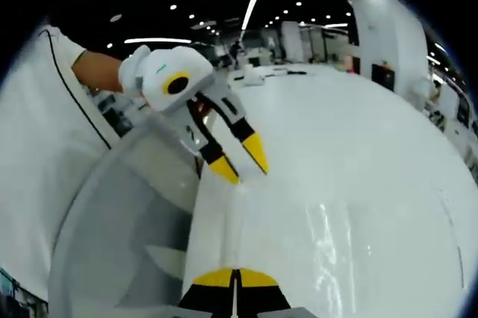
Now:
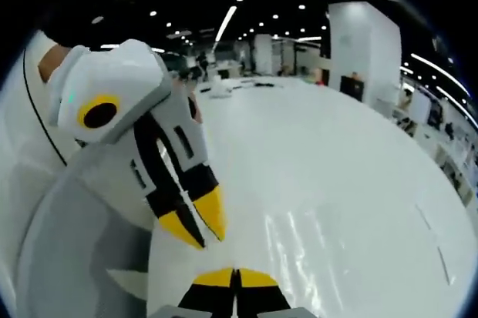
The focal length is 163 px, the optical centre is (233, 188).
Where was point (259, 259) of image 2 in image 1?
[285, 248]
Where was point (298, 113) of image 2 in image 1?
[330, 104]
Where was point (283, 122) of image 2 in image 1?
[315, 112]
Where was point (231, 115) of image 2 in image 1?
[264, 105]
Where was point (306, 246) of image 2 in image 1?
[329, 239]
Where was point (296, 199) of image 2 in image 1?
[324, 192]
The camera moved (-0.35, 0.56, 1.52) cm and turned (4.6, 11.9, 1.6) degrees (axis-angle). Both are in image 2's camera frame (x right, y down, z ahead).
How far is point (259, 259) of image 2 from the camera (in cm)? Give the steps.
In image 1: (285, 248)
Lens distortion: too large to triangulate
Depth by eye ≈ 19.6 cm
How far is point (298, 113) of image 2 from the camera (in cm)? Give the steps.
In image 1: (330, 104)
Lens distortion: too large to triangulate
Depth by eye ≈ 54.2 cm
